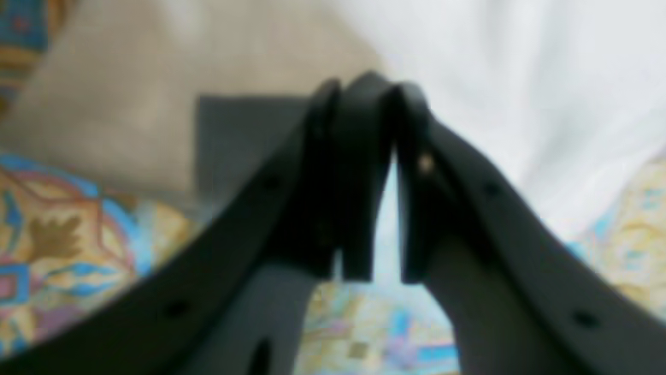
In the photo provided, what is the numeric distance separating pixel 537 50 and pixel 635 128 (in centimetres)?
5.7

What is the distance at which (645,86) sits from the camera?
17.1 cm

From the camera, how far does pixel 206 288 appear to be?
0.064 meters

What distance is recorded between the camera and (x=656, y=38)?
0.165 metres

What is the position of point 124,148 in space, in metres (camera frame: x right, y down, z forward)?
(-0.068, -0.013, 0.161)

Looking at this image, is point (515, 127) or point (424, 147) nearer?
point (424, 147)

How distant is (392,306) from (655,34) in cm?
14.7

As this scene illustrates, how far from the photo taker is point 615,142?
0.583 feet

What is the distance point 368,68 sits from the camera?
0.521 ft

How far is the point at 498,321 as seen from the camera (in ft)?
0.226

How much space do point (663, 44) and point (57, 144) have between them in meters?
0.220

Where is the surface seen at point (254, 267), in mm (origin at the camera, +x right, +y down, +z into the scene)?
(-11, 11, 68)

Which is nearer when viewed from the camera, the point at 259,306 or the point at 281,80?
the point at 259,306

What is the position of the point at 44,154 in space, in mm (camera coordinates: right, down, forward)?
(-92, -11, 159)

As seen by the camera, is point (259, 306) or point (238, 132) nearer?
point (259, 306)

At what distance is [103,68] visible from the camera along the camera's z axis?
0.496 ft

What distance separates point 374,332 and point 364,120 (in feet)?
0.420

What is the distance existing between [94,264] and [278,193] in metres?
0.119

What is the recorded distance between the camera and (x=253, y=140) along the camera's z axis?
16.4 centimetres

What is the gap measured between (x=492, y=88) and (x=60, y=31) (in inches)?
5.62

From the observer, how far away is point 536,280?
6.2 centimetres
